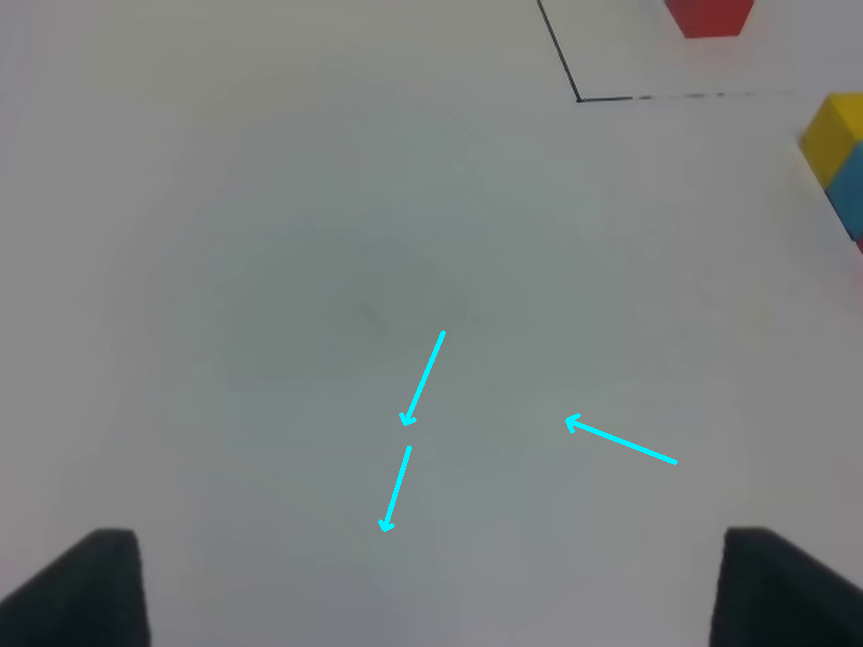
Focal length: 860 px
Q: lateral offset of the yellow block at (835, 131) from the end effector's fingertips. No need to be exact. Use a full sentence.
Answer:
In the left-right direction, the yellow block at (835, 131) is displaced from the claw by 22 cm to the right.
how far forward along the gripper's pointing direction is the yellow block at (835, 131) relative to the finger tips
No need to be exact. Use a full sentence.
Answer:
For the fingertips to be even with the yellow block at (835, 131), the arm must advance 37 cm.
